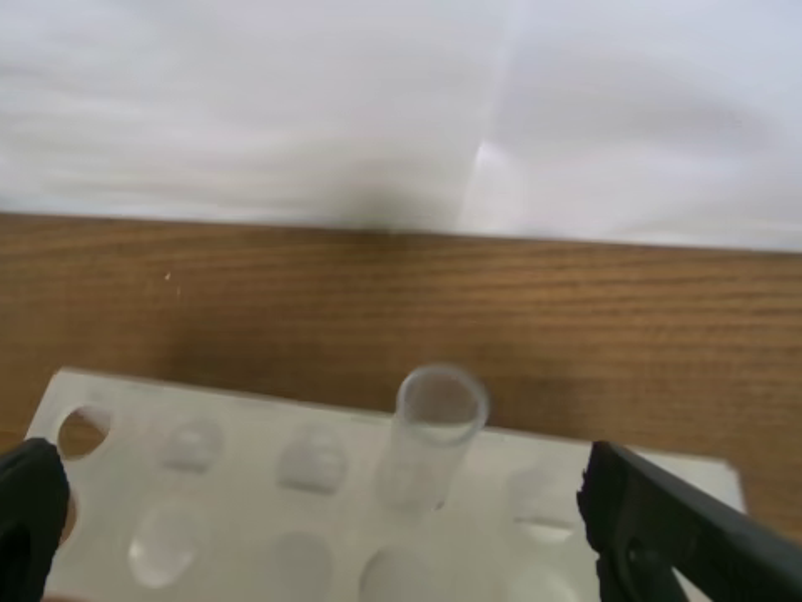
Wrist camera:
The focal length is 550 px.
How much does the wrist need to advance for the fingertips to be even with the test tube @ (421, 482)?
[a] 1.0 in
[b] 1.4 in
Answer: [a]
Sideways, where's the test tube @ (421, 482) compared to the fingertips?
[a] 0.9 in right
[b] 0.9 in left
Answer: [a]
